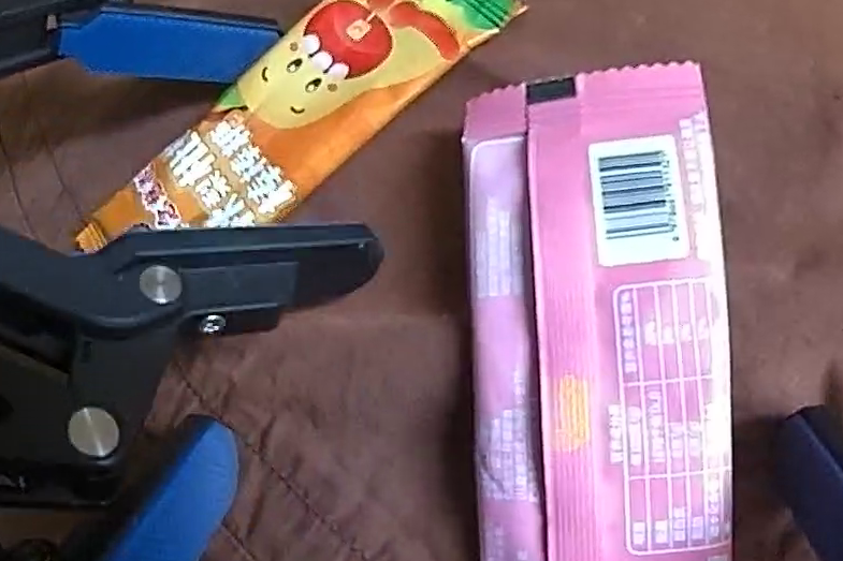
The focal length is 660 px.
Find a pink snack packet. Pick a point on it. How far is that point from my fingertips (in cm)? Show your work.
Where the fingertips would meet: pixel (511, 404), depth ≈ 12.9 cm
Pink snack packet: pixel (608, 375), depth ≈ 10.5 cm
Forward = object depth − fingertip depth = 10.5 − 12.9 = -2.4 cm
Right of the fingertips ≈ 1.6 cm
Down from the fingertips ≈ -1.1 cm
Total distance = √(forward² + right² + down²) = √((-2.4)² + 1.6² + (-1.1)²) = 3.1 cm
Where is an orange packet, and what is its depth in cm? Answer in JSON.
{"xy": [308, 107], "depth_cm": 14.5}
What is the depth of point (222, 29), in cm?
14.5
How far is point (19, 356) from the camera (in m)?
0.072
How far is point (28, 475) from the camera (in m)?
0.065
